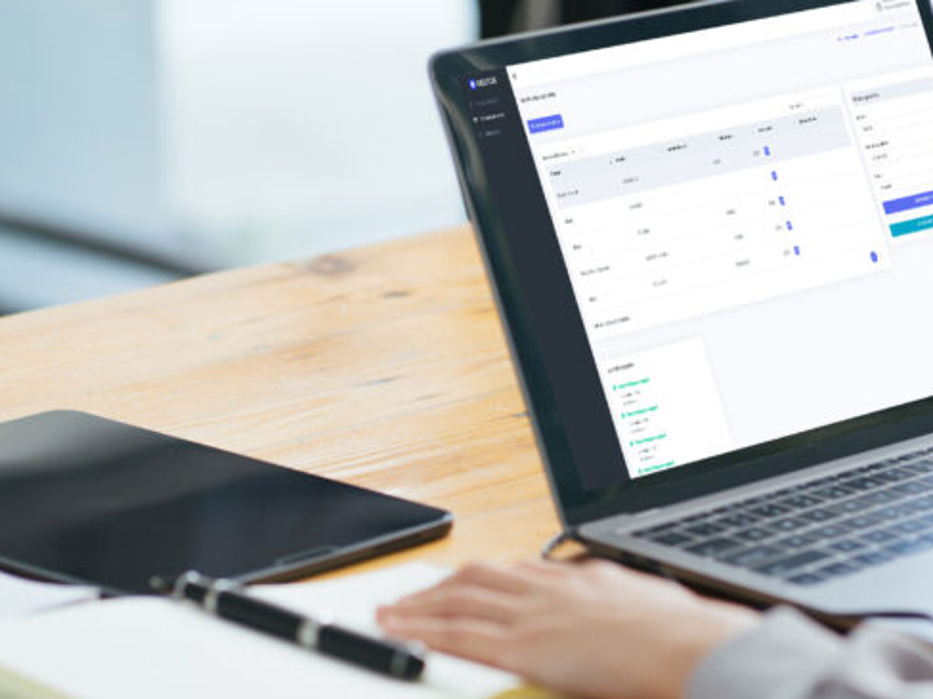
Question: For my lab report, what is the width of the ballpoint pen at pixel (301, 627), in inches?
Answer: About 0.4 in, judging by the image.

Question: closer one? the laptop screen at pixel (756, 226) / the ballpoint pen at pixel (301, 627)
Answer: Closer: the ballpoint pen

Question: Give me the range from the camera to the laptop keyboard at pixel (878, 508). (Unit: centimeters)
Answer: Maybe 121.8 cm.

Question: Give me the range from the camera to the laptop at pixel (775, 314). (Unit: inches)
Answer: Approximately 50.7 in.

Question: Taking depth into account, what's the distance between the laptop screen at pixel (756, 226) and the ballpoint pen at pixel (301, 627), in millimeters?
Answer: About 333 mm.

